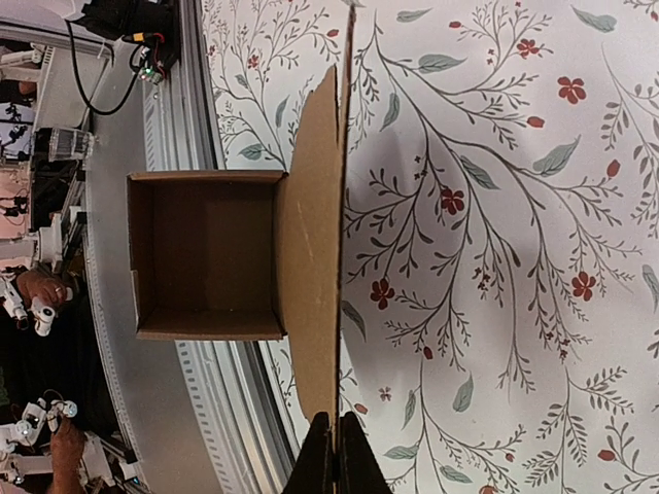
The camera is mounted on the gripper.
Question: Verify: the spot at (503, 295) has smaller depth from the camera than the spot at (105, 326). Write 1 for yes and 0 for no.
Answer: 1

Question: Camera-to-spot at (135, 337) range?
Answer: approx. 48.5 cm

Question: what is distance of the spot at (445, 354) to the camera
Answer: approx. 19.6 cm

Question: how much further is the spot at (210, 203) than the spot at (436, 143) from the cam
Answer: approx. 4.8 cm

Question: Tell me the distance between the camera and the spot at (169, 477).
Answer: approx. 46.5 cm

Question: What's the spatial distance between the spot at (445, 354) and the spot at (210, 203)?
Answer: approx. 19.0 cm

